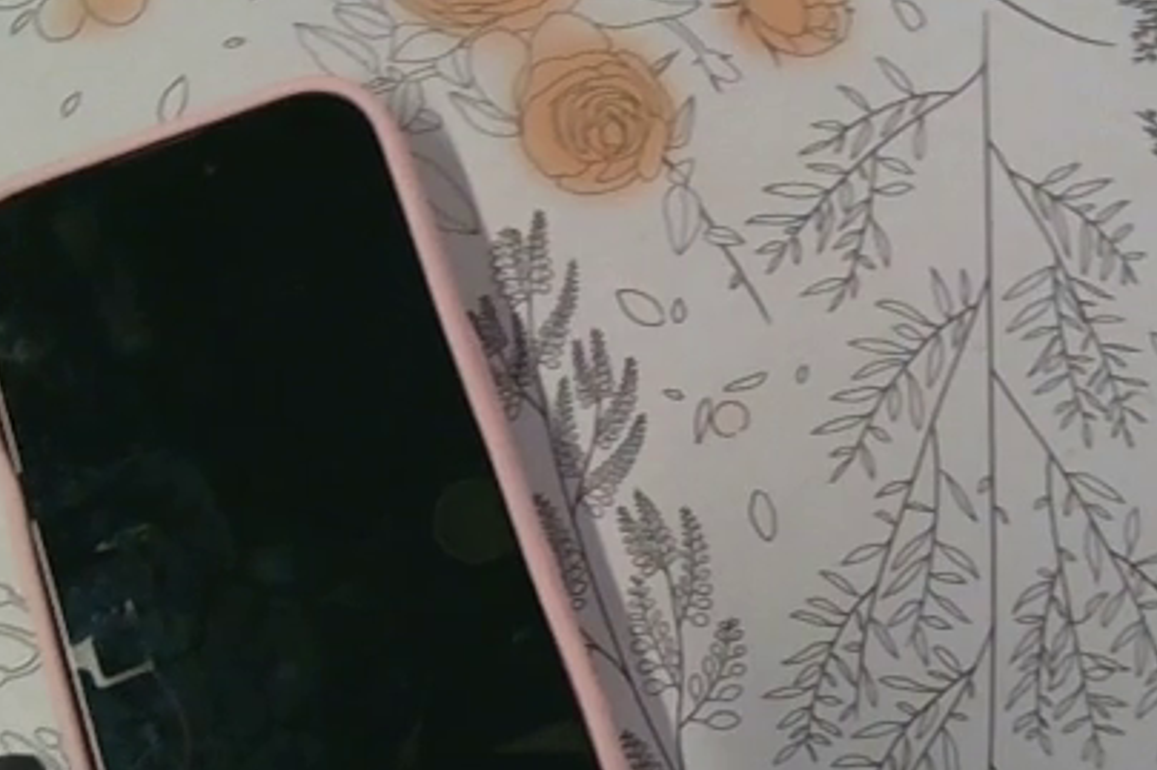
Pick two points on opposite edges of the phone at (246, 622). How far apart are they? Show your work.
Physical span ≈ 7.4 cm
Edge pixels: (64, 678), (543, 531)
Span in the image = √((543 − 64)² + (678 − 531)²) = 501 px
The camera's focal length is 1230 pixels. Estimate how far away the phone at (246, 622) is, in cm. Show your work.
Distance = focal length × physical span ÷ span in the image = 1230 × 7.4 ÷ 501 = 18.2 cm
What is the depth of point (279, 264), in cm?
19.3
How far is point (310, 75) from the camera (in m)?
0.212
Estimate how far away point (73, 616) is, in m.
0.183
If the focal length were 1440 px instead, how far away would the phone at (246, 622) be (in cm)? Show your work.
Distance = focal length × physical span ÷ span in the image = 1440 × 7.4 ÷ 501 = 21.3 cm
